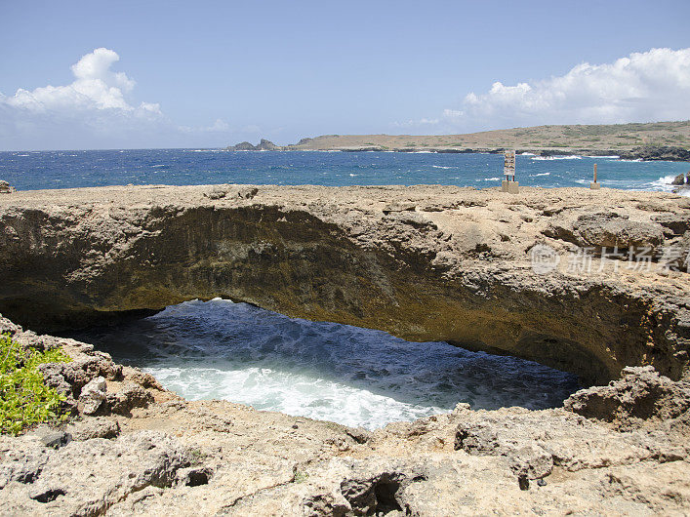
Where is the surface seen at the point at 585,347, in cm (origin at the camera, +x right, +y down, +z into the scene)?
(409, 152, 792)

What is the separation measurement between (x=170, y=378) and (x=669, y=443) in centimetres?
894

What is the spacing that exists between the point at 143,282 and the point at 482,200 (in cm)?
748

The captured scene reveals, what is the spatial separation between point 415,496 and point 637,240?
19.2 ft

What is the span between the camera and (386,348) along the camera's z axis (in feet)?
38.8

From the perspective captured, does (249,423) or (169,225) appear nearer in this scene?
(249,423)

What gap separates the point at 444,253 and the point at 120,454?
5.61 meters

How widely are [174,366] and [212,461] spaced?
6.83m

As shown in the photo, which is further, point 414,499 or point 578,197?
point 578,197

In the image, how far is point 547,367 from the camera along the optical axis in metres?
10.4

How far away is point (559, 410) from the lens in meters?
5.79

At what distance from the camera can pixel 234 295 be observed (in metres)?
10.4

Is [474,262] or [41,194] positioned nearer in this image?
[474,262]

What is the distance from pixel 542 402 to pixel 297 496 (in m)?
6.67

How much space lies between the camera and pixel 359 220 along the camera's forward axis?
872cm

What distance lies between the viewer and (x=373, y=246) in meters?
8.51

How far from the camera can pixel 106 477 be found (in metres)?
4.03

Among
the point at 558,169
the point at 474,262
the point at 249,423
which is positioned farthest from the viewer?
the point at 558,169

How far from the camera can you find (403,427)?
6072 millimetres

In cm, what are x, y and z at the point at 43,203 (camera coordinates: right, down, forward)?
(-643, -118, 1023)

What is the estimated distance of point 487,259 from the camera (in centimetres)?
790

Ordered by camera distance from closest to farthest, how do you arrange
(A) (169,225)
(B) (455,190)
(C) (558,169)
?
(A) (169,225) < (B) (455,190) < (C) (558,169)

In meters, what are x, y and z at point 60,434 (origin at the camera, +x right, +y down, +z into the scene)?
(-2.77, 1.71, 4.65)
